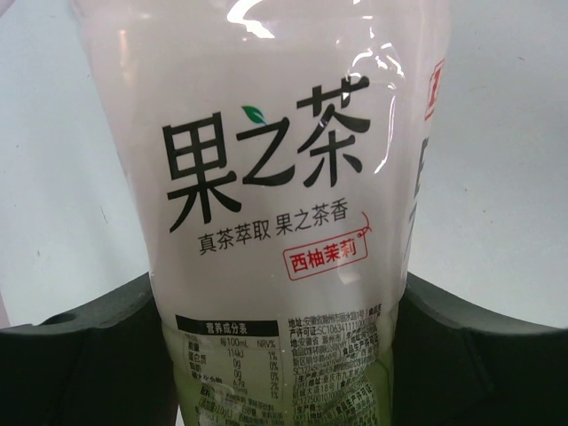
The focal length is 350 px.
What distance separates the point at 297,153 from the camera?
approximately 6.7 cm
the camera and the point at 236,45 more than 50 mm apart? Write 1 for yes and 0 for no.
1
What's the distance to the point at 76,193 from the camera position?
approximately 46.9 cm
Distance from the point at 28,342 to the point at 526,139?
approximately 33.8 cm
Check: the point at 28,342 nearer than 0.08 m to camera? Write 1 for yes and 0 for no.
1
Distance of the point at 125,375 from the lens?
approximately 7.8 cm
